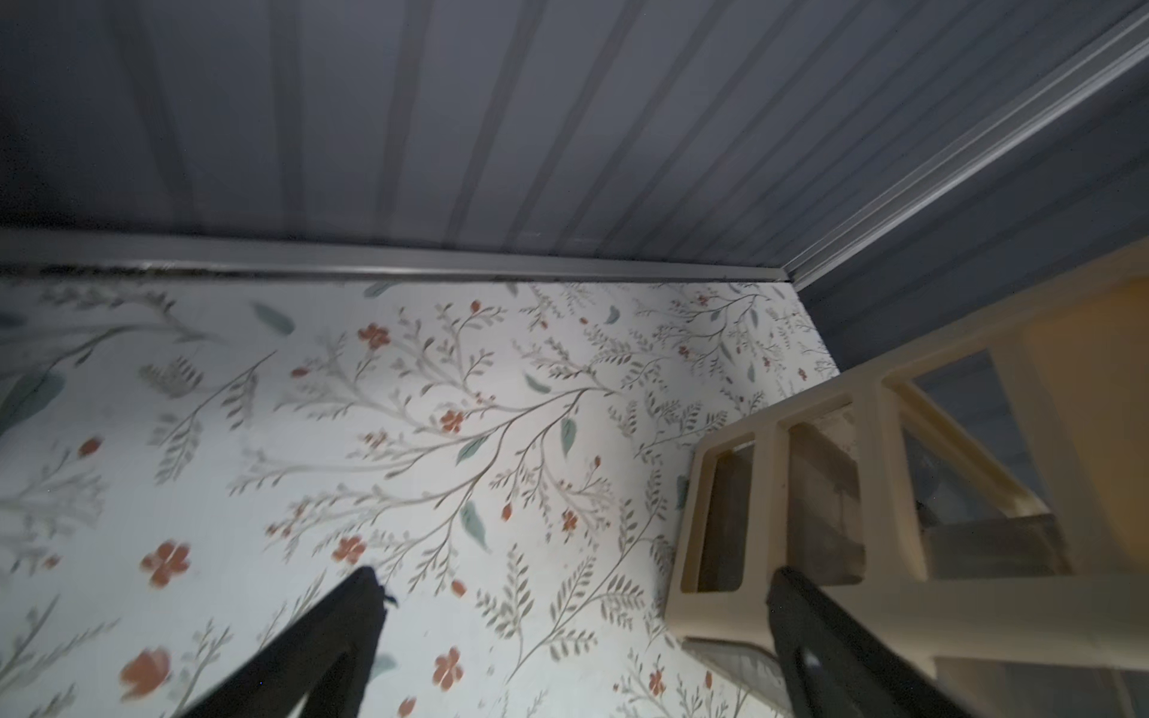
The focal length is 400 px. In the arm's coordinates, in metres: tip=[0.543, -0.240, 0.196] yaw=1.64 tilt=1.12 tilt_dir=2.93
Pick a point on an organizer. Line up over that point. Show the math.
Organizer: at (771, 497)
Going straight down, the gripper lands at: (419, 616)
Gap right in the picture ≈ 0.194 m
Gap up in the picture ≈ 0.062 m
Picture right, in the arm's axes = (cos(yaw), sin(yaw)) = (cos(1.64), sin(1.64)) = (-0.069, 0.998)
Picture up, in the arm's axes = (-sin(yaw), cos(yaw)) = (-0.998, -0.069)
Move = gap right · picture right + gap up · picture up = 0.194 · (-0.069, 0.998) + 0.062 · (-0.998, -0.069) = (-0.075, 0.189) m
Goal = tip + move = (0.543, -0.240) + (-0.075, 0.189) = (0.468, -0.051) m
Distance to move = √((-0.075)² + 0.189²) = 0.203 m
Lined up before moving (within 0.02 m)? 0.203 ≥ 0.02, so no
